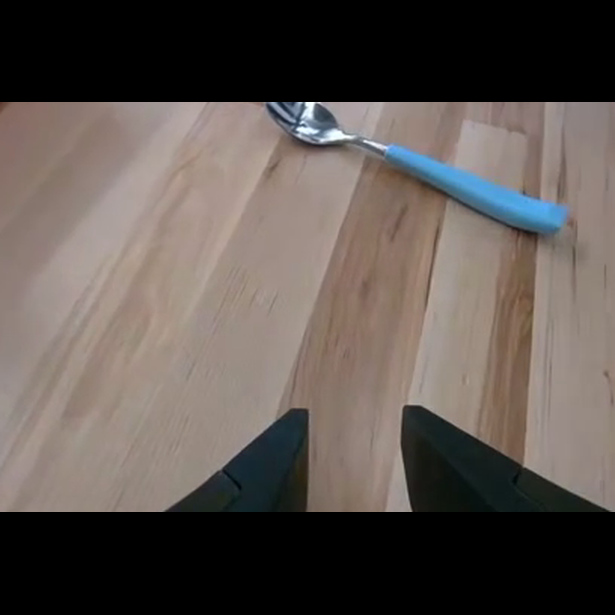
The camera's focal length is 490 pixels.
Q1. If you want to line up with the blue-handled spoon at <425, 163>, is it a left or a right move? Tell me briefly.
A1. Right, that's it.

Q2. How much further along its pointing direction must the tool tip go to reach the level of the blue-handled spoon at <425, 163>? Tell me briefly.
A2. Close to 14.8 cm.

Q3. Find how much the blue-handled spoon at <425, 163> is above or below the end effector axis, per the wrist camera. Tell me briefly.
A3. It's 5.8 cm up.

